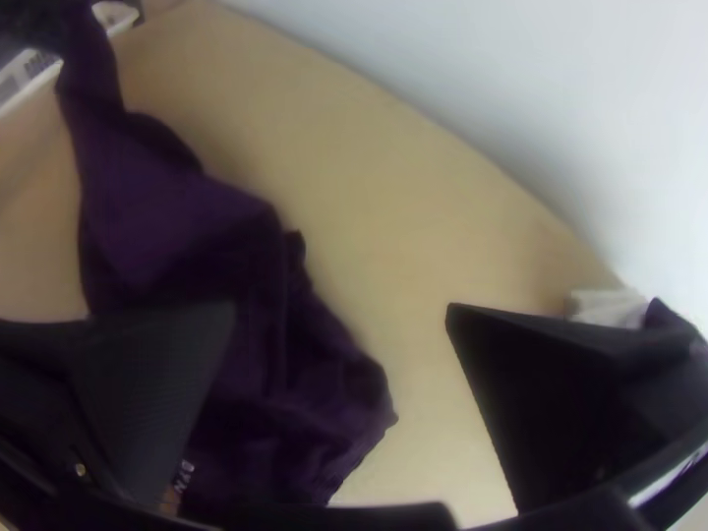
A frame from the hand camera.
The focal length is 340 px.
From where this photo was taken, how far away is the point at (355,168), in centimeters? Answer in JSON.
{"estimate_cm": 41.6}
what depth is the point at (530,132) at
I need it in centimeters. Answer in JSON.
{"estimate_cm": 48.9}
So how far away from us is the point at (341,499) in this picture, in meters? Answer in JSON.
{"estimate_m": 0.268}
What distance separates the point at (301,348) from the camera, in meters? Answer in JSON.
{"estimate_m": 0.278}
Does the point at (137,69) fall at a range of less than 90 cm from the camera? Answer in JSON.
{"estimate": true}
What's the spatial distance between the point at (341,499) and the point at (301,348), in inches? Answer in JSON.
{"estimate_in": 6.3}
